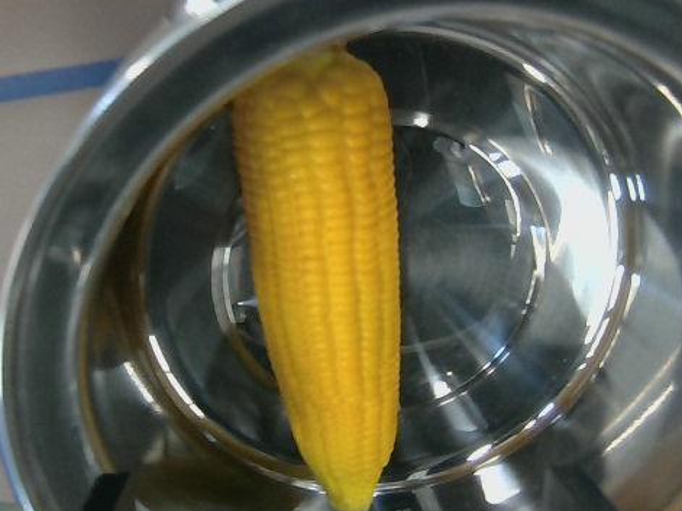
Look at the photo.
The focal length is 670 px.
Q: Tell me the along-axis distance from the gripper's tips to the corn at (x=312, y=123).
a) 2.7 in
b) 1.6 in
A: b)
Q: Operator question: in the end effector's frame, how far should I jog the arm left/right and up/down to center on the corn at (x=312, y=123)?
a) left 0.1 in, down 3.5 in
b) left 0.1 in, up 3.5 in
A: b)
